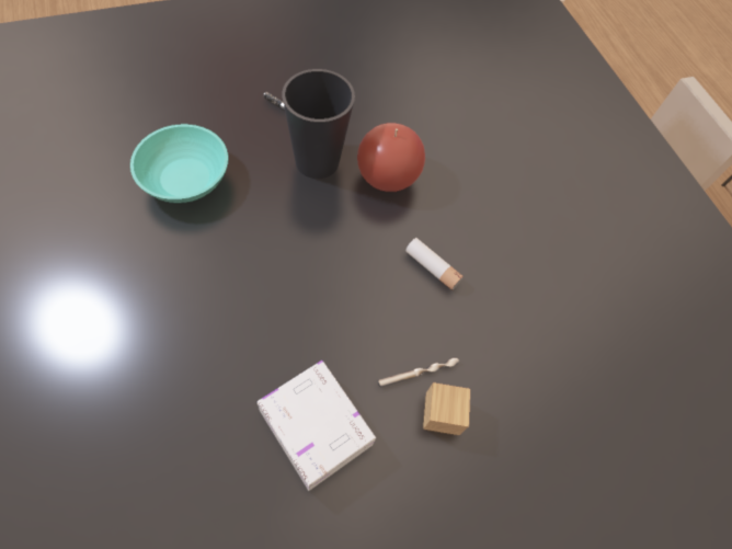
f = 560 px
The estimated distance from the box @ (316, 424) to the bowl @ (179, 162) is 34.7 cm.
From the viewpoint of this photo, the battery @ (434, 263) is 58.9 cm away.
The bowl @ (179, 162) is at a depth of 63.8 cm.
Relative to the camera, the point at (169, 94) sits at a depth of 69.1 cm.
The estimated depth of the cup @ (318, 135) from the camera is 57.1 cm.
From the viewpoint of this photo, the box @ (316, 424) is 48.5 cm away.
